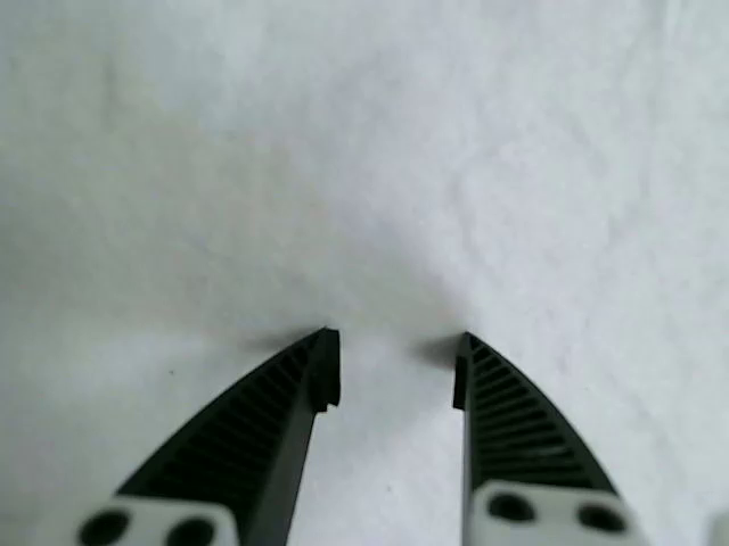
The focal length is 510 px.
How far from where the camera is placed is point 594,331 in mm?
125

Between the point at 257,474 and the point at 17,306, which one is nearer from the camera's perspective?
the point at 257,474

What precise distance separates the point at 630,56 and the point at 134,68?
4.07 inches

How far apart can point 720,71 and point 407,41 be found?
66 mm

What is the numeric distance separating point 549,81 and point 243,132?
0.066 m

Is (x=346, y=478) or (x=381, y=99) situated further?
(x=346, y=478)

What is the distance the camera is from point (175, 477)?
0.273ft

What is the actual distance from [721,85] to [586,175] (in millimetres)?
32

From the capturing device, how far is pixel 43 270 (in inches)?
4.83

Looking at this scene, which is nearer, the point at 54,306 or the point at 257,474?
the point at 257,474

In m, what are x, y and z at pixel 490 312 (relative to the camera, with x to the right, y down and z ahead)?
(0.030, 0.010, 0.124)

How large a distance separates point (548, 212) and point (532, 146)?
0.051 feet

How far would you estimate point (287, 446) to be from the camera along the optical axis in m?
0.095

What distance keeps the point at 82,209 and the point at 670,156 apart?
0.432 feet

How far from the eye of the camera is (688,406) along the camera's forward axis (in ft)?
0.427

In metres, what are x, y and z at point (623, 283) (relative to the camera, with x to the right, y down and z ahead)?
(0.061, 0.003, 0.121)

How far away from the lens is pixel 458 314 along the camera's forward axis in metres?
0.124

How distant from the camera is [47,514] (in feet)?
0.464

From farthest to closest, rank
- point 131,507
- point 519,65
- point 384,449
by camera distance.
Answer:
point 384,449 → point 519,65 → point 131,507

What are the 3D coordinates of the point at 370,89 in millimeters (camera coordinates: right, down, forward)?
(1, -39, 110)

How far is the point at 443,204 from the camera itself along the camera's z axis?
0.383 feet

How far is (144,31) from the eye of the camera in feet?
0.352

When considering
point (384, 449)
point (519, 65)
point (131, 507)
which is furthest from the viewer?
point (384, 449)
